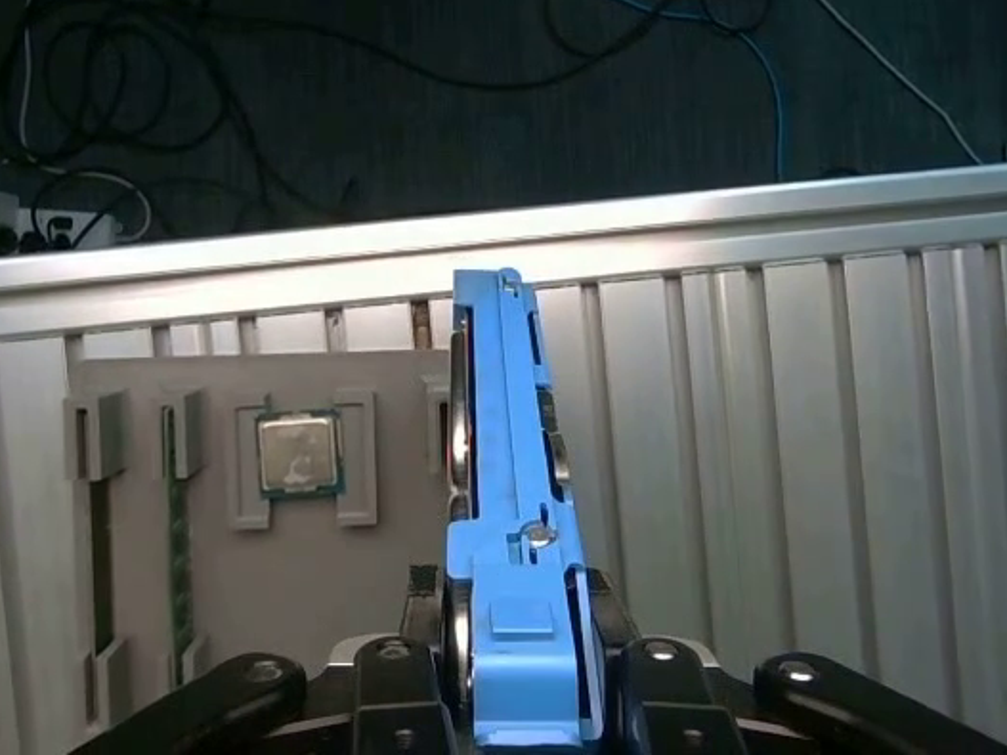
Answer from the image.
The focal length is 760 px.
If a ripple spread out evenly in all directions from the camera, which object would it pass first, the disk @ 501,469 or the cpu chip @ 297,455? the disk
Working right-to-left across the frame, which of the disk @ 501,469 and the cpu chip @ 297,455 gets handled last, the cpu chip @ 297,455 or the disk @ 501,469? the cpu chip
If a robot wrongly reported which side of the cpu chip @ 297,455 the disk @ 501,469 is on, what did it report, right or left? left
